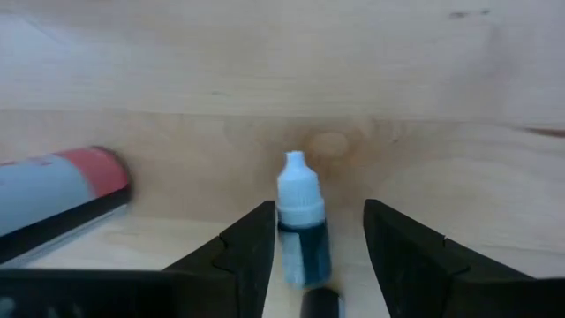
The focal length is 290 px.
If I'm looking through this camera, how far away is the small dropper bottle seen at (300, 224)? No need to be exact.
I'd estimate 0.09m.

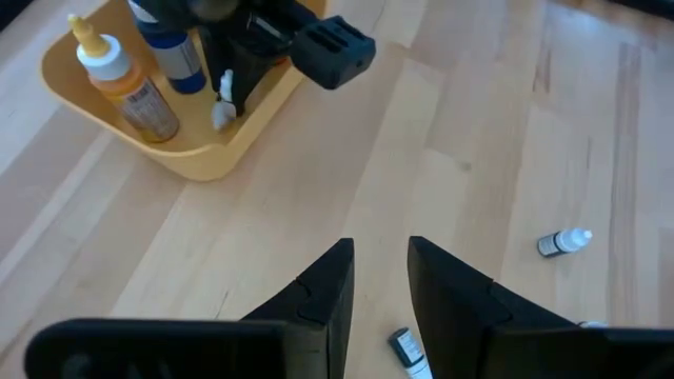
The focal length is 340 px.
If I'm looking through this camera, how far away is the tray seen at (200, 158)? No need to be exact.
I'd estimate 0.23m.

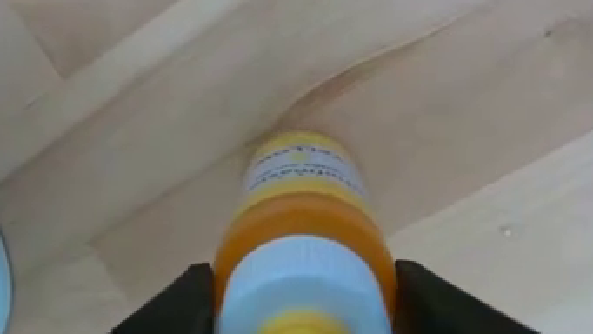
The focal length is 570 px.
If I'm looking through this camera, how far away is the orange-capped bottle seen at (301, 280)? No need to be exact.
I'd estimate 0.09m.

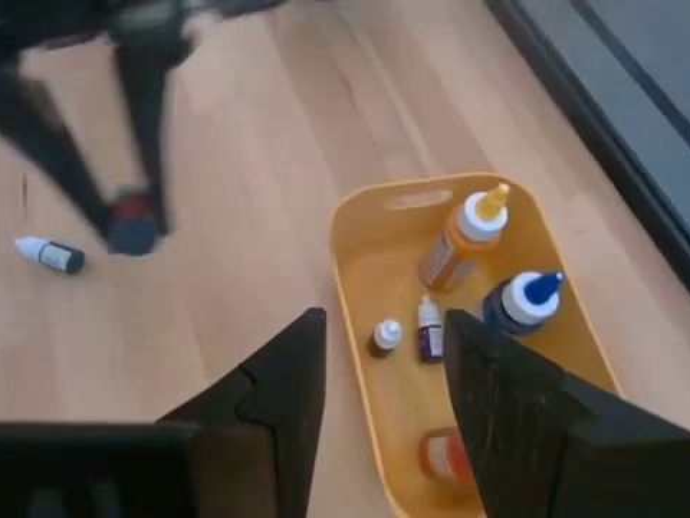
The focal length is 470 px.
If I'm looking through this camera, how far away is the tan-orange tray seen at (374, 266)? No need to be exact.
I'd estimate 0.36m.

